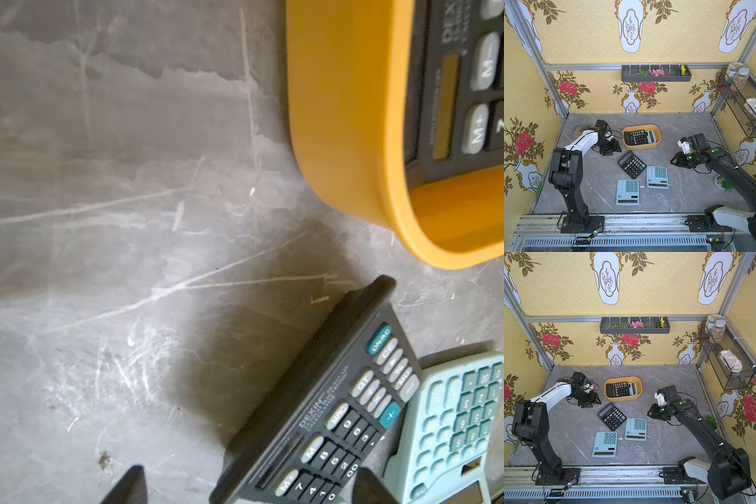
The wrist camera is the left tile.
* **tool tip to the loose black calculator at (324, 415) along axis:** 72 millimetres
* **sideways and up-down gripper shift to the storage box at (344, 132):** 30 millimetres right, then 83 millimetres up
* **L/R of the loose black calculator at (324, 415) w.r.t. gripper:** right
